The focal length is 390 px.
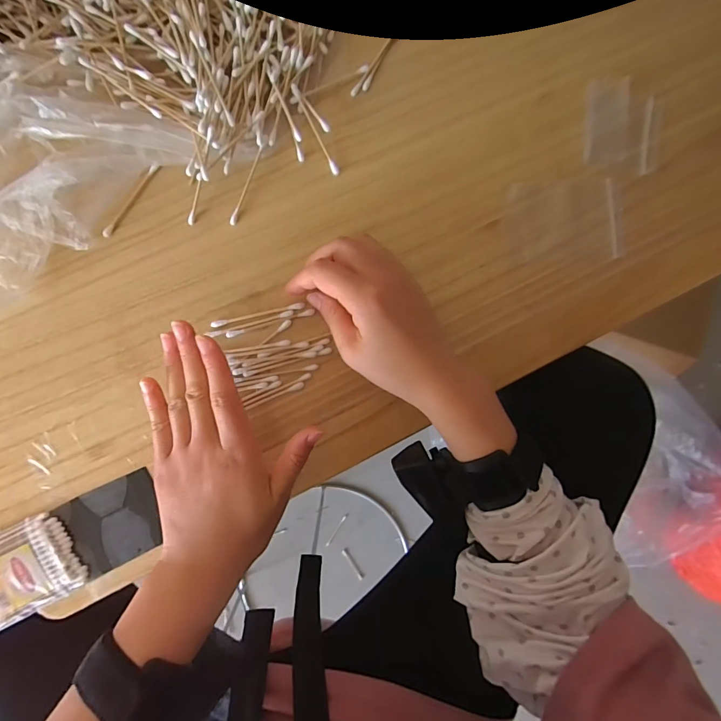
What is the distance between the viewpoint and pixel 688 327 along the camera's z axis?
2.873 ft

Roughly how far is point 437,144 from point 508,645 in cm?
37.5

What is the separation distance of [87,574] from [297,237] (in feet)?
1.012

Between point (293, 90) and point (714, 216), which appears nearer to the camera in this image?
point (293, 90)

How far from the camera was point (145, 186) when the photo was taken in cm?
31.2

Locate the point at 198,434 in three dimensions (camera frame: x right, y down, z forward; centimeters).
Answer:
(-10.8, 4.9, 26.3)

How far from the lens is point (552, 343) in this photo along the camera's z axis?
0.326 metres

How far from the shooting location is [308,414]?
315mm

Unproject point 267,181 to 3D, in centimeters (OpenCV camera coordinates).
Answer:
(-7.4, -14.4, 31.6)

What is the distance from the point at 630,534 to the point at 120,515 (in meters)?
0.892

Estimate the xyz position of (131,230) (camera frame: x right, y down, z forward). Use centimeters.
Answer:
(-18.1, -10.3, 31.1)

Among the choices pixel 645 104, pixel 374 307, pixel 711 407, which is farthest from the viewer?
pixel 711 407

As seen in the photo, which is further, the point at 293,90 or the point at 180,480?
the point at 293,90

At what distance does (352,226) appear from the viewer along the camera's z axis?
1.041ft

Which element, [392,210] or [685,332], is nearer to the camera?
[392,210]

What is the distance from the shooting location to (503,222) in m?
0.325

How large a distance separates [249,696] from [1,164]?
0.448 metres

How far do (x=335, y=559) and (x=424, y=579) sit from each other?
513 mm

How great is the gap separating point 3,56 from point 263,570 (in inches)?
33.42

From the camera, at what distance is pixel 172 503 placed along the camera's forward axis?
0.261 meters

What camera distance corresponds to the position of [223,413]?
25.9cm

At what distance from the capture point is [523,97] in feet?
1.074

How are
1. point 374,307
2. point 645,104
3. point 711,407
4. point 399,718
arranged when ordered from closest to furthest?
point 374,307, point 399,718, point 645,104, point 711,407
